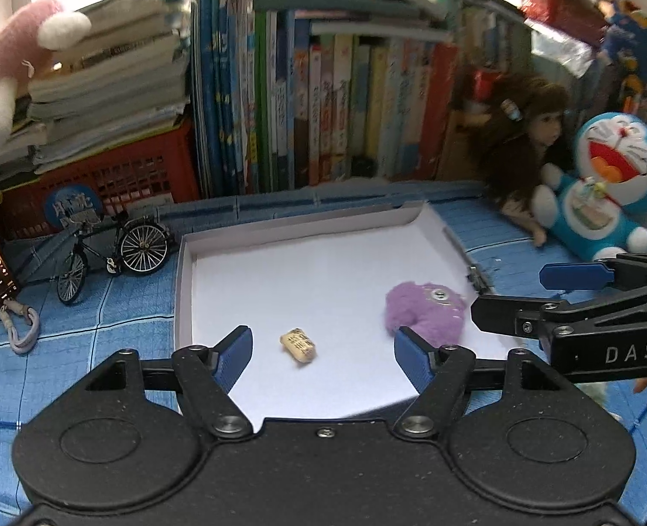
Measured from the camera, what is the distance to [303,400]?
24.5 cm

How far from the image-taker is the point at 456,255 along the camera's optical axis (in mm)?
341

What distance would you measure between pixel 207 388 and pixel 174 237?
0.333 metres

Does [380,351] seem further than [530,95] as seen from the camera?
No

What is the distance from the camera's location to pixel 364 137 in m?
0.462

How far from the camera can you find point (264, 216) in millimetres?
407

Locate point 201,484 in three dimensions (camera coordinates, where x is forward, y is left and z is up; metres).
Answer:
(0.042, 0.021, -0.038)

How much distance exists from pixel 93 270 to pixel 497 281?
0.503 meters

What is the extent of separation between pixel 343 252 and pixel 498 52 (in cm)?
44.9

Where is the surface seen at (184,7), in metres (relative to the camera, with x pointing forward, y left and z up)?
(0.243, 0.155, 0.282)

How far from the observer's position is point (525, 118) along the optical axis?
0.353 meters

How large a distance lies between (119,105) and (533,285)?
530 millimetres

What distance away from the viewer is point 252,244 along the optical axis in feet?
1.197

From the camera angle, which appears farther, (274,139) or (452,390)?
(274,139)

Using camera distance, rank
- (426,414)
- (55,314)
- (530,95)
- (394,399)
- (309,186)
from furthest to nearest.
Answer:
(309,186) > (530,95) > (55,314) > (394,399) > (426,414)

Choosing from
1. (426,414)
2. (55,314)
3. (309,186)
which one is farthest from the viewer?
(309,186)

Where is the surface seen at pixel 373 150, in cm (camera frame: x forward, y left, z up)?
(47.9, -8.0, 17.8)

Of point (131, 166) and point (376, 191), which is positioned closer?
point (131, 166)

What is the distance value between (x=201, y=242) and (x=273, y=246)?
83mm

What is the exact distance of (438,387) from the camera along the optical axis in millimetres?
75

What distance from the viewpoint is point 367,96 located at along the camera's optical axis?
0.412 metres

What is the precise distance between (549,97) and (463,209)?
0.727ft

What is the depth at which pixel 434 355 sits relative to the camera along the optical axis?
103 mm
